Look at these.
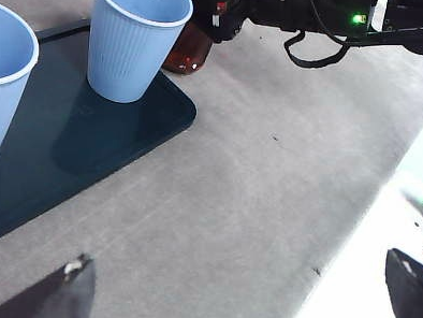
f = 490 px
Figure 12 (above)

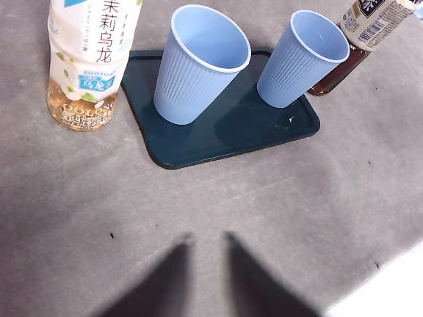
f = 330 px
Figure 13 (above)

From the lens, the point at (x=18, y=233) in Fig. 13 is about 0.272m away.
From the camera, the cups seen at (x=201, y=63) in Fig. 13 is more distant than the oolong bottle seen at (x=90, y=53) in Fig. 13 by 0.046m.
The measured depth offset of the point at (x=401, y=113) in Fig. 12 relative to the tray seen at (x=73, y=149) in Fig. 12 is 0.271m.
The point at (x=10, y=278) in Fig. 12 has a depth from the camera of 0.338m.
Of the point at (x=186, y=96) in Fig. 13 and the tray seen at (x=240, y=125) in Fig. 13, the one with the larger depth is the tray seen at (x=240, y=125) in Fig. 13.
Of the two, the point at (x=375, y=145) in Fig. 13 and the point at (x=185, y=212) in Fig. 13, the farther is the point at (x=375, y=145) in Fig. 13.
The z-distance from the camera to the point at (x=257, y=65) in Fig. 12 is 0.619m.
